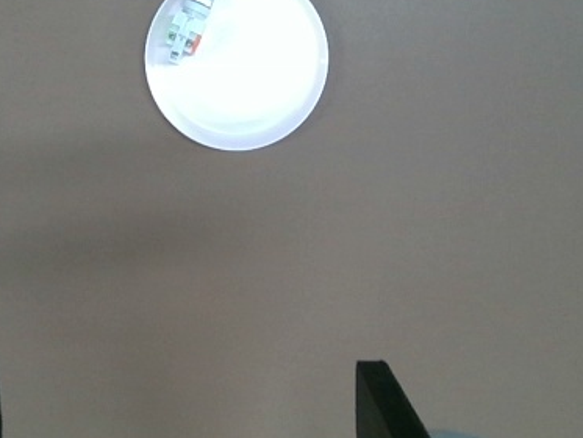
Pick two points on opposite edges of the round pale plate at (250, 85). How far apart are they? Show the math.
Actual size ~ 18.3 cm
Edges: (146, 57), (327, 57)
Size in the image = 327 - 146 = 181 px
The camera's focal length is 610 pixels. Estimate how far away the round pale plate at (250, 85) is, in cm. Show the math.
Distance = focal length * actual size / size in the image = 610 * 18.3 / 181 = 61.7 cm
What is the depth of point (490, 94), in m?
0.62
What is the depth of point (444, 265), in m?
0.65
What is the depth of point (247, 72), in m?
0.62
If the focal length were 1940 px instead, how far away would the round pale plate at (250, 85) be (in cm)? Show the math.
Distance = focal length * actual size / size in the image = 1940 * 18.3 / 181 = 196.1 cm
